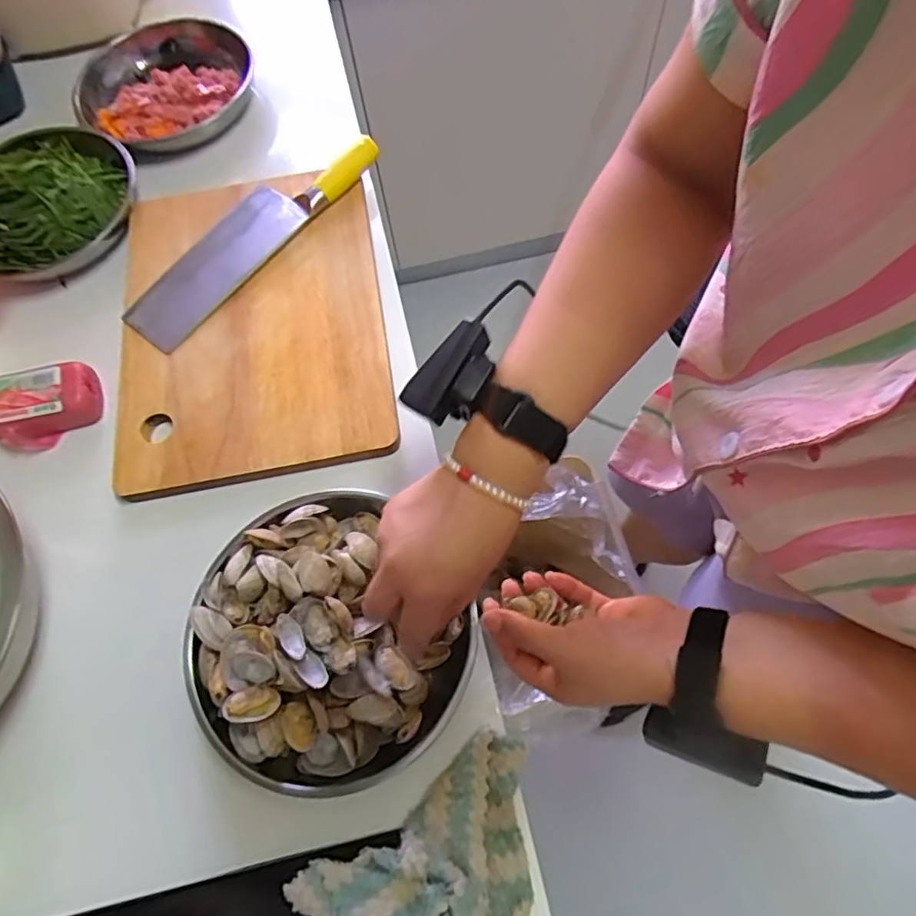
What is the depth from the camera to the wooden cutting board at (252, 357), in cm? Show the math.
Edges: (248, 183), (248, 481)
Physical span across the line of sight ≈ 29.9 cm
Span in pixels = 481 - 183 = 298 px
Focal length ≈ 590 px
Depth = focal length * physical span / span in pixels = 590 * 29.9 / 298 = 59.2 cm
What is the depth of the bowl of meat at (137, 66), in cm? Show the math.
Edges: (73, 90), (252, 90)
Physical span across the line of sight ≈ 22.4 cm
Span in pixels = 252 - 73 = 179 px
Depth = focal length * physical span / span in pixels = 590 * 22.4 / 179 = 73.8 cm
